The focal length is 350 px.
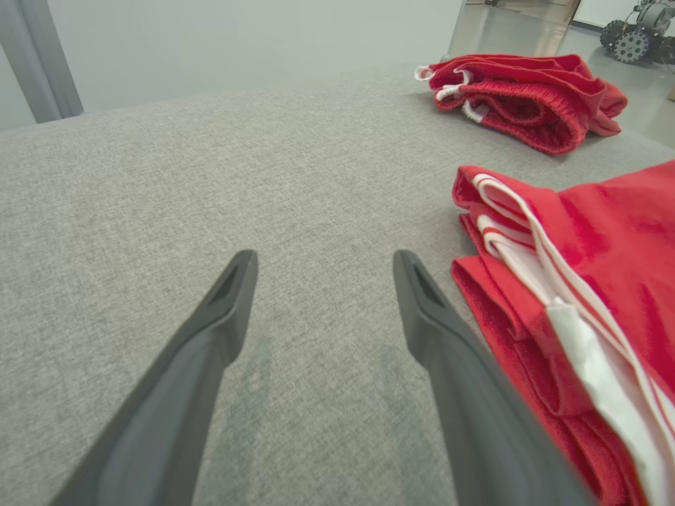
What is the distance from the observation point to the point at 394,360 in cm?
13.4

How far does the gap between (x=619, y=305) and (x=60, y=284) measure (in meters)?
0.23

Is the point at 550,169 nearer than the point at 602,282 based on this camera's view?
No

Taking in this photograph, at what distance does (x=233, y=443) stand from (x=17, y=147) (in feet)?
0.82

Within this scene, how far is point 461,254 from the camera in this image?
181 mm

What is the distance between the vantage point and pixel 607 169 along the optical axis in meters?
0.29

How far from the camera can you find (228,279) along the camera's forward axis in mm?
89

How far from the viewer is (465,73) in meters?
0.30

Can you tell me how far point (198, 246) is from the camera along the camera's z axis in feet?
0.51

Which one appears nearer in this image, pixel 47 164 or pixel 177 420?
pixel 177 420

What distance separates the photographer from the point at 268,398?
115mm

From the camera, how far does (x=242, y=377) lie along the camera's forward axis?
0.389 ft

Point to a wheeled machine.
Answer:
(645, 31)

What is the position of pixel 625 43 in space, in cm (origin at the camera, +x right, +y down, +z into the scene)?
(181.1, -131.2, 209.5)

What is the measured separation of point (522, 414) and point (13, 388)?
145 millimetres

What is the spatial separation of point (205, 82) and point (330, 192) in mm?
560

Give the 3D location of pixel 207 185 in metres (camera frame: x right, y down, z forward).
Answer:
(-0.075, -0.040, 0.192)

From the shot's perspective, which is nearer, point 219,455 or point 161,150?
point 219,455
